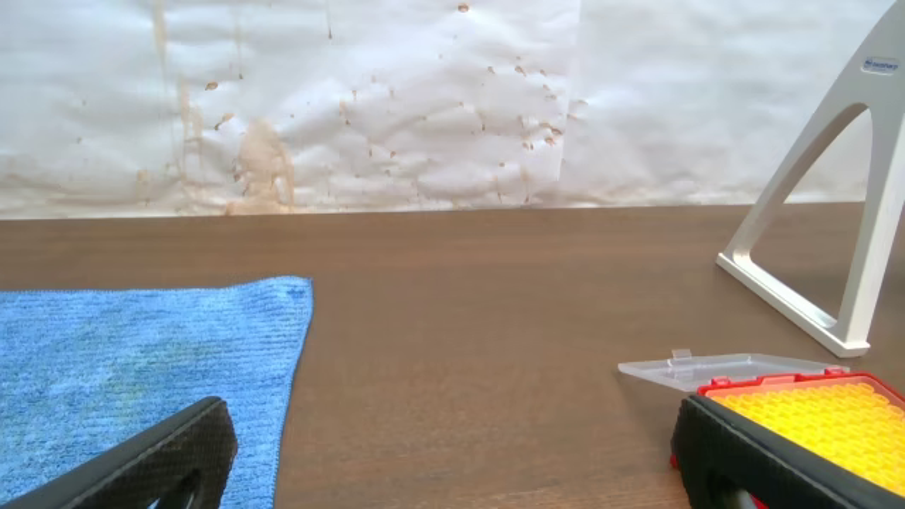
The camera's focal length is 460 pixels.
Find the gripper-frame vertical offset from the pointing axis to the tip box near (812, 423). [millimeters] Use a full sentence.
The up/down offset of the tip box near (812, 423) from the tool axis, in gripper coordinates, is 123 mm down.
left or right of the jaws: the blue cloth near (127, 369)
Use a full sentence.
The lateral correction needed for the blue cloth near (127, 369) is to the left.
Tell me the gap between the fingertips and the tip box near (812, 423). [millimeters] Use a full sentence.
The gap between the jaw tips and the tip box near (812, 423) is about 266 mm.
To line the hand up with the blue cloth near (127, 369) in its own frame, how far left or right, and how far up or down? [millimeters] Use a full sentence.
The in-plane displacement from the gripper axis to the blue cloth near (127, 369) amounts to 245 mm left and 151 mm down.
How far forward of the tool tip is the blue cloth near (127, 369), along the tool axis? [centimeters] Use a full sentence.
The forward distance from the fingertips along the approach axis to the blue cloth near (127, 369) is 17.6 cm.
